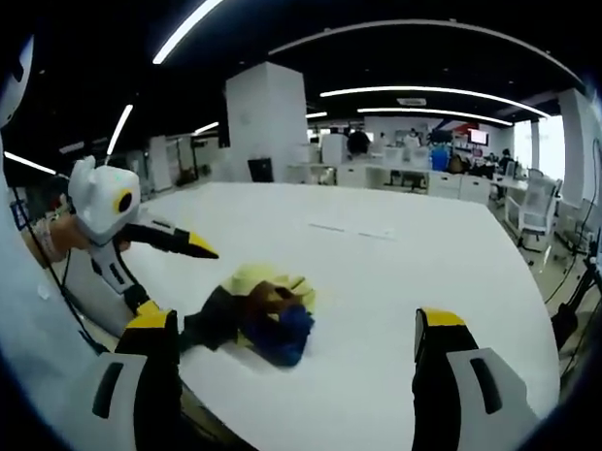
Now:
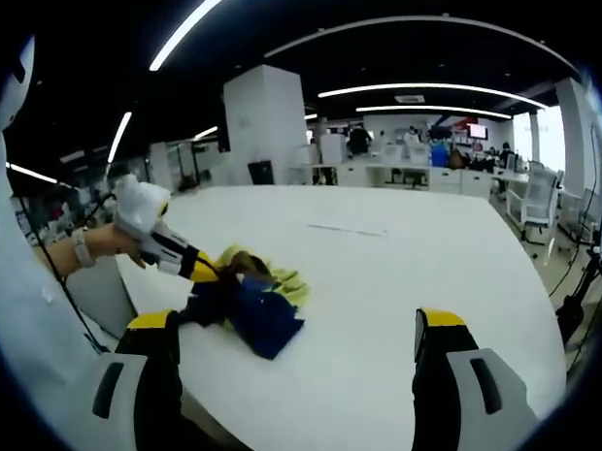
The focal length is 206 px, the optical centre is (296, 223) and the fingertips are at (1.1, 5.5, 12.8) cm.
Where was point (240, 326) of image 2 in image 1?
[250, 332]
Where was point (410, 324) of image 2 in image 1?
[410, 324]
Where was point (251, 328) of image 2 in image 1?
[261, 334]
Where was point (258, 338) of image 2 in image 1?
[268, 345]
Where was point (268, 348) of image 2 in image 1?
[277, 354]
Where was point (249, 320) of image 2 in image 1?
[258, 326]
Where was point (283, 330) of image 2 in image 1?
[291, 335]
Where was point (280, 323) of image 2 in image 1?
[288, 328]
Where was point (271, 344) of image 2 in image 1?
[280, 350]
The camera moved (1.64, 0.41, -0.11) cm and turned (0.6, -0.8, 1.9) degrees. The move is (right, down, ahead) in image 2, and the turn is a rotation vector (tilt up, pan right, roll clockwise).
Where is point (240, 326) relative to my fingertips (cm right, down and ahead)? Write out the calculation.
Match in image 1: (250, 332)
Lens distortion: too large to triangulate
Depth by eye ≈ 27.3 cm
Right of the camera ≈ -8.3 cm
Down from the camera ≈ 15.5 cm
Offset = (right, down, depth) - fingertips = (-8.3, 15.5, 27.3) - (1.1, 5.5, 12.8) = (-9.4, 10.0, 14.5) cm
Between the fingers? no
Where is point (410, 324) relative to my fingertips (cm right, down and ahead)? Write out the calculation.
Match in image 1: (410, 324)
Lens distortion: too large to triangulate
Depth by eye ≈ 25.8 cm
Right of the camera ≈ 17.8 cm
Down from the camera ≈ 15.9 cm
Offset = (right, down, depth) - fingertips = (17.8, 15.9, 25.8) - (1.1, 5.5, 12.8) = (16.7, 10.4, 13.0) cm
Between the fingers? no
